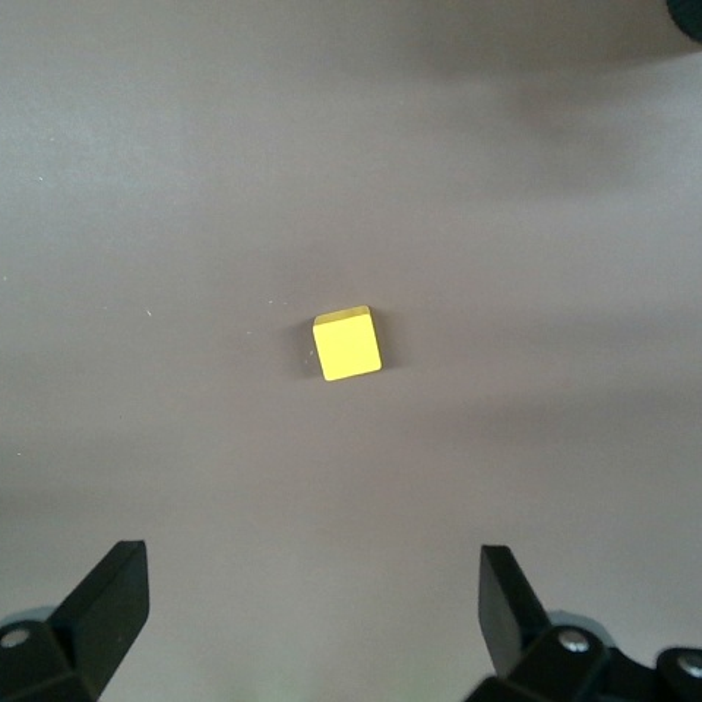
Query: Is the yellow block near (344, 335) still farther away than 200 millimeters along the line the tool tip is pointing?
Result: yes
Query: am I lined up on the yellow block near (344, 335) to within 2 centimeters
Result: no
